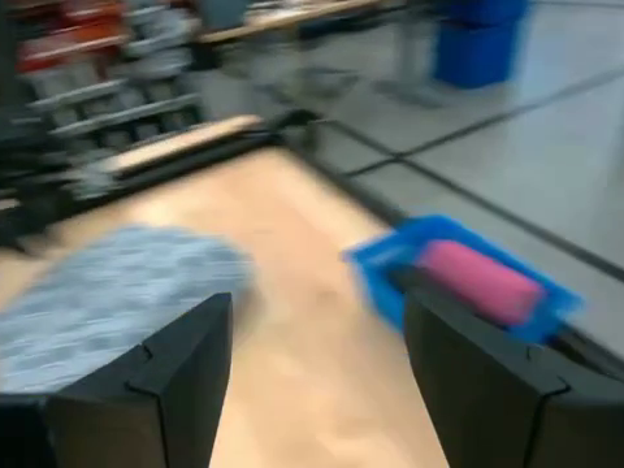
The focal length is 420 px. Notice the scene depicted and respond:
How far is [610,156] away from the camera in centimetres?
222.0

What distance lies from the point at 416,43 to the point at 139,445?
3.737m

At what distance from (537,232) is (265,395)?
1.760 m

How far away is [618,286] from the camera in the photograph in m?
1.532

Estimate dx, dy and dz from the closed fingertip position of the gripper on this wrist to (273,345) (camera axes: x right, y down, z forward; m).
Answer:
(-0.039, 0.089, 0.293)

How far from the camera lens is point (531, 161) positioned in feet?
7.415

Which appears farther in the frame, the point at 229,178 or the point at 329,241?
the point at 229,178

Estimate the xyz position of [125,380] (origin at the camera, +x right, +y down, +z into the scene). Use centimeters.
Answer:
(-2.7, 2.1, 5.9)

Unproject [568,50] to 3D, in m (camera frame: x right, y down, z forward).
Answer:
(2.059, -1.484, 3.535)

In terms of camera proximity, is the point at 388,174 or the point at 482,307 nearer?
the point at 482,307

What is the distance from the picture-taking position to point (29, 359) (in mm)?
327

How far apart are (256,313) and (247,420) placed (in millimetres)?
117

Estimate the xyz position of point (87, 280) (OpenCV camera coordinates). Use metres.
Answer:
(-0.225, 0.046, 0.399)

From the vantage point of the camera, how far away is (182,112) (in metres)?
2.398

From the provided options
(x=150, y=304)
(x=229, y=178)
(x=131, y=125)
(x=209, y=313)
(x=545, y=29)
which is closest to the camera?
(x=209, y=313)

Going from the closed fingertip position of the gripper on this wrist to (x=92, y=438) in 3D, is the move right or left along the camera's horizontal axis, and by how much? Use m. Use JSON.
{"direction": "left", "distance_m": 0.023}

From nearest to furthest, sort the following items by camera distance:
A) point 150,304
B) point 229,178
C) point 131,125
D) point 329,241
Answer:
point 150,304, point 329,241, point 229,178, point 131,125

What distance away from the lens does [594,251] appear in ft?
5.543

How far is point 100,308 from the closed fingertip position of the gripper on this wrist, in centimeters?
31.8

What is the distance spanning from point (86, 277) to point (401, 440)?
32.8 cm

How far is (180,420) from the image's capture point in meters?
0.065

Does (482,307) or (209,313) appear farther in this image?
(482,307)

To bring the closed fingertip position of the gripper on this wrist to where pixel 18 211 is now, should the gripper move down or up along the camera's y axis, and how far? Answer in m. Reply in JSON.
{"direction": "up", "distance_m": 0.042}

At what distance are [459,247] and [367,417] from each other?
17.7 centimetres

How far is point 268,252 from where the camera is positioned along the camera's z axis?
0.516 m

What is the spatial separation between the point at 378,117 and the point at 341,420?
283.4cm

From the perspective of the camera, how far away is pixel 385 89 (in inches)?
132.41
